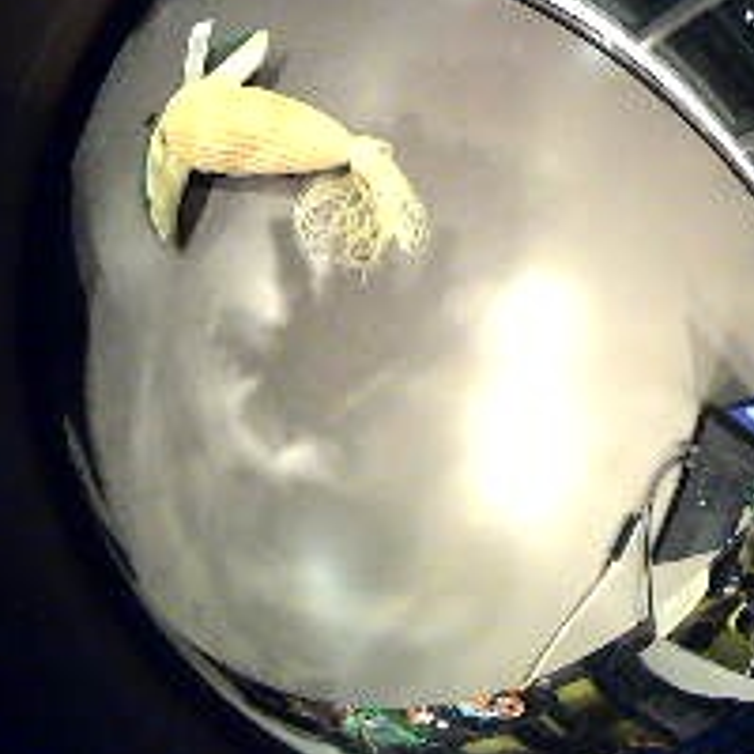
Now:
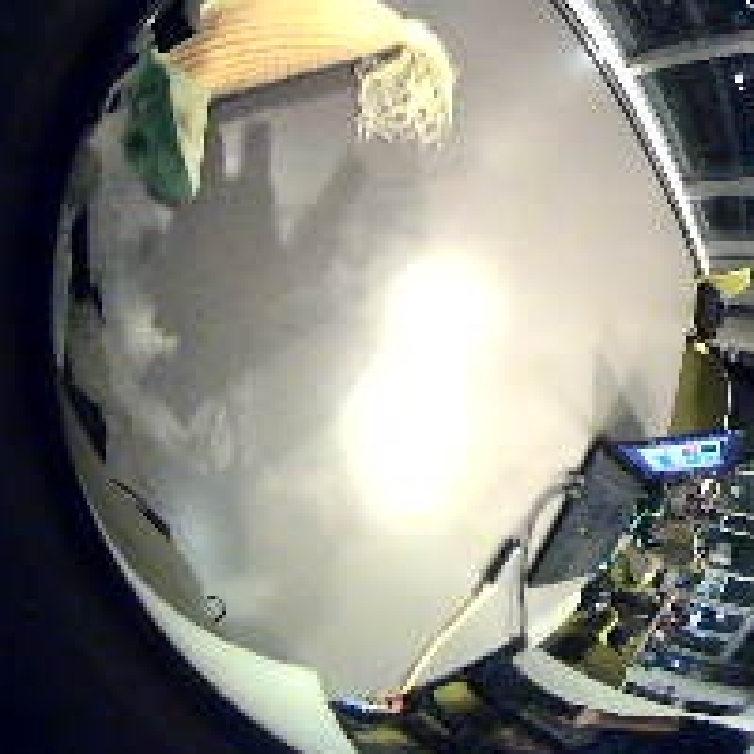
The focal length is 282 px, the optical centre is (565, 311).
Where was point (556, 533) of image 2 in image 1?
[676, 505]
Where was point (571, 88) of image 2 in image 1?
[591, 82]
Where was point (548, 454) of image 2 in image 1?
[657, 428]
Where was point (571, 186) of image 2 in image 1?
[621, 172]
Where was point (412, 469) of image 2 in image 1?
[535, 450]
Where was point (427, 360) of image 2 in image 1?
[533, 350]
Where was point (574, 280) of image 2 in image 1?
[649, 257]
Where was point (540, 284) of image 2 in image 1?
[618, 267]
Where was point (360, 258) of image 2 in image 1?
[460, 276]
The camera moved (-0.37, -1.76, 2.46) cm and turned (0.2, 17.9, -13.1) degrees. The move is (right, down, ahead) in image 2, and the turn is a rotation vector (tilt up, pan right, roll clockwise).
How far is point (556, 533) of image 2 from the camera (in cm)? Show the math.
In image 1: (676, 505)
Lens distortion: too large to triangulate
Estimated depth ≈ 34.2 cm
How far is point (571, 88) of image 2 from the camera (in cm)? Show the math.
In image 1: (591, 82)
Lens distortion: too large to triangulate
Estimated depth ≈ 30.4 cm
